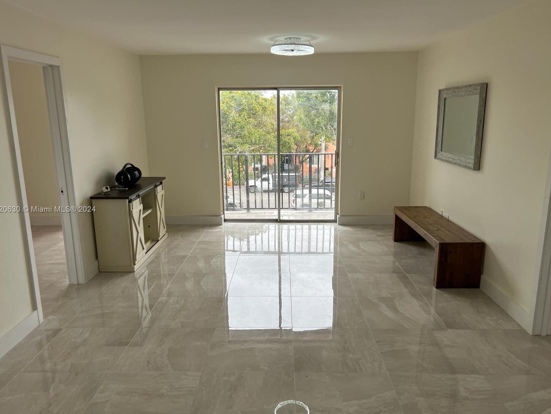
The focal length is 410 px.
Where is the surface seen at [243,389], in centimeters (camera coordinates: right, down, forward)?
(-19, 105, 233)

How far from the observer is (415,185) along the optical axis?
5547 millimetres

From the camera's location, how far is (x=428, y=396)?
2264 mm

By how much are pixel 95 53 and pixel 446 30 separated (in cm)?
347

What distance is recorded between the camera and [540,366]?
2.54 m

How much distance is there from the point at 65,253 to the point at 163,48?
8.55 ft

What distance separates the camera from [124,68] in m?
4.91

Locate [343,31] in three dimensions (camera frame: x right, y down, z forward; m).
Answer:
(0.65, -1.67, 3.91)

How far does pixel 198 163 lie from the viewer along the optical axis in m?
5.78

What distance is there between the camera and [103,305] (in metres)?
3.39

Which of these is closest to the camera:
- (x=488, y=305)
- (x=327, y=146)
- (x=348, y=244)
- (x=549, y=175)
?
(x=549, y=175)

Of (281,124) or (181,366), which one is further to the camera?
(281,124)

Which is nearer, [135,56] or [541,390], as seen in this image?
[541,390]

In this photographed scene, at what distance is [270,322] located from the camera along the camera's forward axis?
309cm

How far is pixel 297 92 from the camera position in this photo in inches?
222

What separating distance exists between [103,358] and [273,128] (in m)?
3.95

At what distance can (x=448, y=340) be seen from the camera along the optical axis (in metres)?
2.84

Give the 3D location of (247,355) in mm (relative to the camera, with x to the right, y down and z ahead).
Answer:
(-181, 967, 2657)

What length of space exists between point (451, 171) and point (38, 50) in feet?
13.0

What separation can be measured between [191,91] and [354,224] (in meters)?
2.95

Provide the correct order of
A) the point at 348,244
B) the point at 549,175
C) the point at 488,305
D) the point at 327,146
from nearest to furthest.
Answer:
the point at 549,175 → the point at 488,305 → the point at 348,244 → the point at 327,146

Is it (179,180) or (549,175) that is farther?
(179,180)

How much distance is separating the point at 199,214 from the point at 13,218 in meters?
3.23
